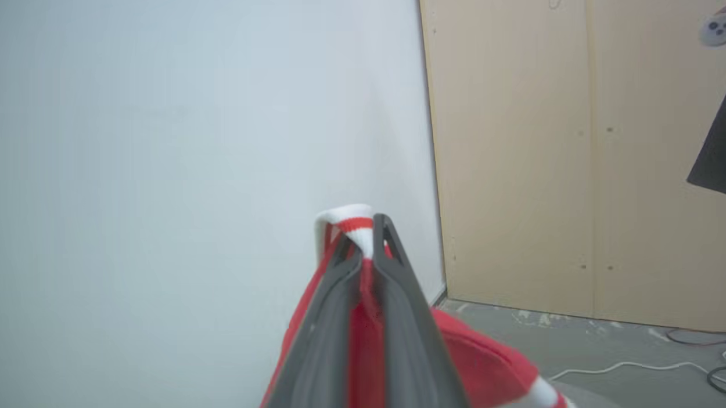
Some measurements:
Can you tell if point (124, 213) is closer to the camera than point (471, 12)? yes
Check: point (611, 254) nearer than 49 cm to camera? no
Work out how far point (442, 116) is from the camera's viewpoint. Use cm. about 112 cm
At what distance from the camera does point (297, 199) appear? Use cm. about 68 cm
